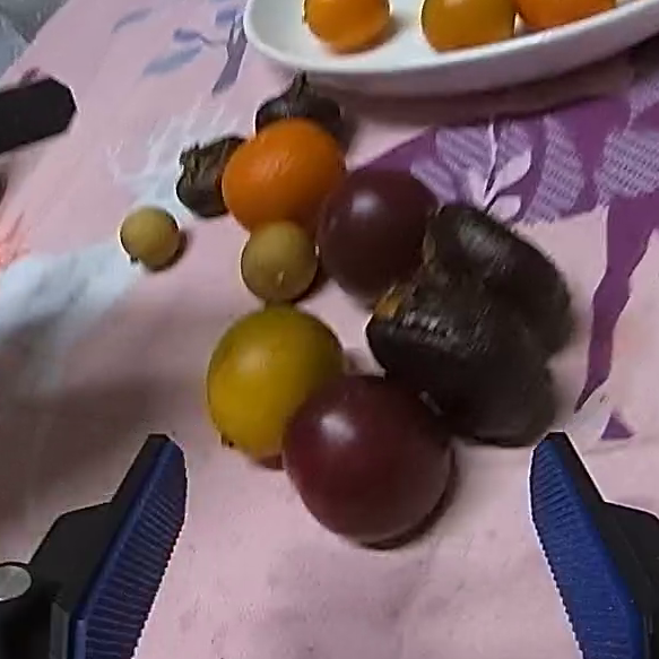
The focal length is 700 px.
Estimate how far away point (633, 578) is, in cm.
7.7
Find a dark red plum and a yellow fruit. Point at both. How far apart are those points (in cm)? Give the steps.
Dark red plum: pixel (369, 457), depth ≈ 14.5 cm
Yellow fruit: pixel (272, 378), depth ≈ 17.4 cm
Gap across the image ≈ 2.7 cm
Depth gap = 17.4 - 14.5 = 2.9 cm
Total distance = √(gap across the image² + depth gap²) = √(2.7² + 2.9²) = 4.0 cm
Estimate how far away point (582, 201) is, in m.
0.211
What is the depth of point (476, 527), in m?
0.152
